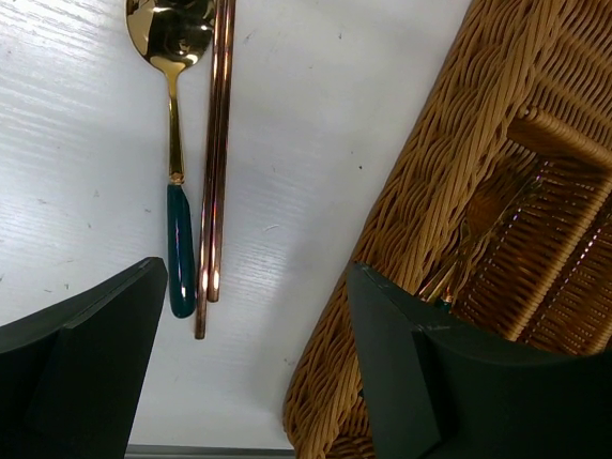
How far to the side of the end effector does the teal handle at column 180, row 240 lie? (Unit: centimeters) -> Left 4cm
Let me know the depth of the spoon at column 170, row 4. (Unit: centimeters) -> About 17cm
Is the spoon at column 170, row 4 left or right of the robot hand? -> Left
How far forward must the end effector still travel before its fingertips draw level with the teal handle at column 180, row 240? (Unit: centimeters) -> About 6cm
